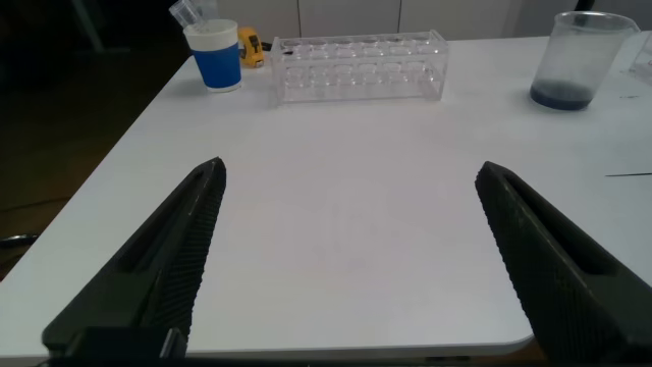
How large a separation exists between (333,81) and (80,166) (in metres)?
1.741

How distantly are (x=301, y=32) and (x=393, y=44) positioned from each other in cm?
97.6

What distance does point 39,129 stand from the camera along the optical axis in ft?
6.502

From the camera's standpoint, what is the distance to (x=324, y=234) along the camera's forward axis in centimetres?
28.6

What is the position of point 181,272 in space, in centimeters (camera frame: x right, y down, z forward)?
(-3.4, 2.2, 8.0)

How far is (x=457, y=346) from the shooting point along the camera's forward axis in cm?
21.0

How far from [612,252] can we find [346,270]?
0.696 feet

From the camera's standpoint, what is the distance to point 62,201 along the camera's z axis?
4.856 ft

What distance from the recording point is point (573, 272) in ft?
0.239

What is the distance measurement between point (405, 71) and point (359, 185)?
208mm

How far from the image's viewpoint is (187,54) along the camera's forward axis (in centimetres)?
279.6

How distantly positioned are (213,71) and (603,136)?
51.5 cm

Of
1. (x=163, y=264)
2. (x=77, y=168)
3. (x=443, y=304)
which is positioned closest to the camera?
(x=163, y=264)

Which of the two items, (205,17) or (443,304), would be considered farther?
(205,17)

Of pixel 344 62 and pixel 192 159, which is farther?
pixel 344 62

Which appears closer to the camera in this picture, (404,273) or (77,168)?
(404,273)

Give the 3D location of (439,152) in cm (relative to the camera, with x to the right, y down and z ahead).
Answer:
(13.4, -3.4, 37.0)

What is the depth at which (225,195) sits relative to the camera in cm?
33.2

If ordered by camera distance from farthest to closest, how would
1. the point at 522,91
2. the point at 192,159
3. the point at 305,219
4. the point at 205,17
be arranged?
the point at 205,17 > the point at 522,91 > the point at 192,159 > the point at 305,219

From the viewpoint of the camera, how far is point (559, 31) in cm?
38.3

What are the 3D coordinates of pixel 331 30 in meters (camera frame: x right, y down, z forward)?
(0.046, -0.612, 1.320)

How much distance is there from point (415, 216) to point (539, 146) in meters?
0.192

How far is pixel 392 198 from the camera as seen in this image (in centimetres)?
31.6
